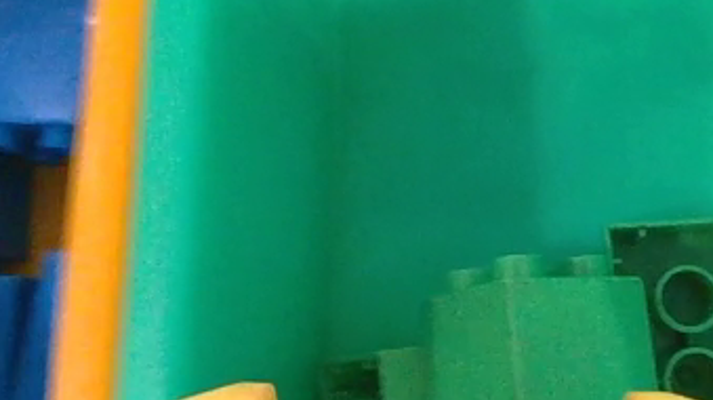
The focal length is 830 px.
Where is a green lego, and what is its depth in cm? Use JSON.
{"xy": [541, 352], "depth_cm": 14.2}
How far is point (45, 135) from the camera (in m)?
0.188
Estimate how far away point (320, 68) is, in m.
0.198
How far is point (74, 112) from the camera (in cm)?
18.4
